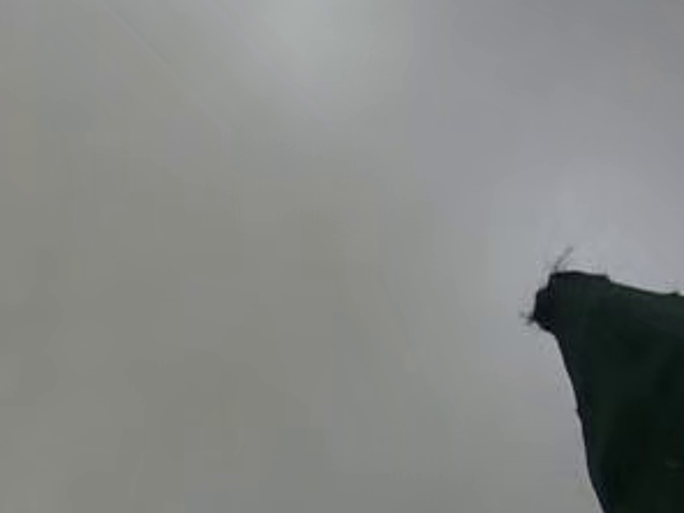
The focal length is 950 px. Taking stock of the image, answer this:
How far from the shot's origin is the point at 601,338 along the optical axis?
98mm

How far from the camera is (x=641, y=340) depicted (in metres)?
0.09

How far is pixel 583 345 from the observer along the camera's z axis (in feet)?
0.34

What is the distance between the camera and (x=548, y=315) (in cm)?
11.6

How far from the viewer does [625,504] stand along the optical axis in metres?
0.09

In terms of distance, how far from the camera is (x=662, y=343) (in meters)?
0.09

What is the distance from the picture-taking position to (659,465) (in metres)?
0.09

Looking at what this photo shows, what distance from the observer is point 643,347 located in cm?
9.1
